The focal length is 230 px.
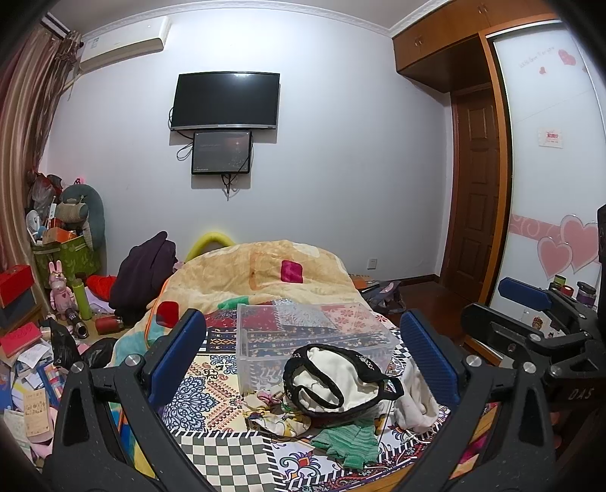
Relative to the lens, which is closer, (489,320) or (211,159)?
(489,320)

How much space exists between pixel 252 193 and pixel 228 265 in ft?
2.849

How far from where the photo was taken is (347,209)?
1789 mm

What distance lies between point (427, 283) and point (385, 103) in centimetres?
183.5

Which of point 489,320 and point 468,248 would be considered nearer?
point 489,320

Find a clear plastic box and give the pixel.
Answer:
(311, 333)

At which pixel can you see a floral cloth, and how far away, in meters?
[273, 413], 0.249 meters

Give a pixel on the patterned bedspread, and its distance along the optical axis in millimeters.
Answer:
(212, 379), 306 millimeters

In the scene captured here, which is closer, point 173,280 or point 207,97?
point 173,280

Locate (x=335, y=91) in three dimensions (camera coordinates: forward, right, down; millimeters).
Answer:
(1521, 247, -1190)

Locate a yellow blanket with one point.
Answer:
(258, 273)

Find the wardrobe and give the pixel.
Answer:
(549,151)

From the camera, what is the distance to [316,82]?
1467 mm

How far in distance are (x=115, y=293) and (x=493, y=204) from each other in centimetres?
253.3

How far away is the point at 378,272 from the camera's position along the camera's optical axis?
2.027 meters

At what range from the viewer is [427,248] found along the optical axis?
2141mm

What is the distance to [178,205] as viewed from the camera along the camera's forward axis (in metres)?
1.441

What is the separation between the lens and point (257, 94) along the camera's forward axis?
1320 millimetres

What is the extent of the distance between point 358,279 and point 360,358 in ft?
4.748

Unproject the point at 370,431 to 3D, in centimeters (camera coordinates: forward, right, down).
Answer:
(21.0, 8.3, 23.1)

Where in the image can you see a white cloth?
(415, 401)

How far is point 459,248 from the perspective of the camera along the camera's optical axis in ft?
6.296

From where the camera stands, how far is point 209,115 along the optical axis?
1272 mm
